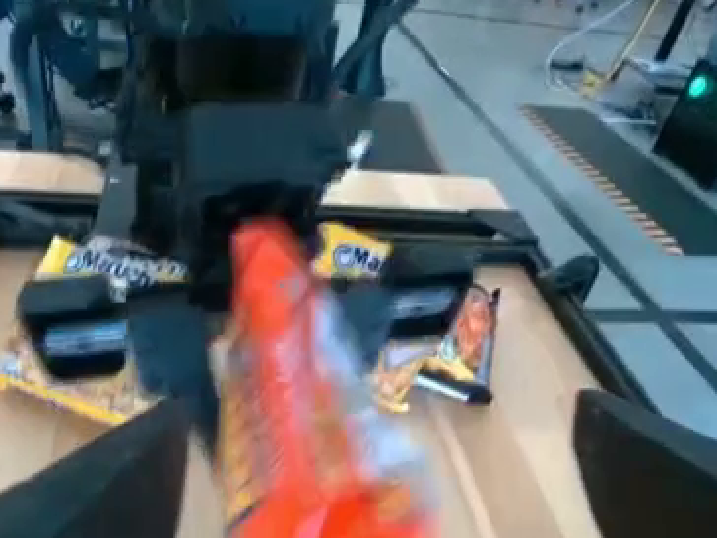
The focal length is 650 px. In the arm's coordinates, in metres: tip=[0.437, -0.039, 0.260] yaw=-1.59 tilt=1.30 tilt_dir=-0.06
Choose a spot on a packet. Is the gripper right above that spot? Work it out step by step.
Packet: pixel (316, 446)
Spot straight below the gripper: below the picture
Error right in the picture ~ -0.009 m
Error up in the picture ~ 0.011 m
Picture right, in the arm's axes = (cos(yaw), sin(yaw)) = (cos(-1.59), sin(-1.59)) = (-0.019, -1.000)
Picture up, in the arm's axes = (-sin(yaw), cos(yaw)) = (1.000, -0.019)
Move = error right * picture right + error up * picture up = -0.009 * (-0.019, -1.000) + 0.011 * (1.000, -0.019) = (0.011, 0.009) m
Target = tip + move = (0.437, -0.039) + (0.011, 0.009) = (0.448, -0.030) m
Distance to move = sqrt(0.011**2 + 0.009**2) = 0.014 m
Lined up (within 0.02 m)? 0.014 < 0.02, so yes
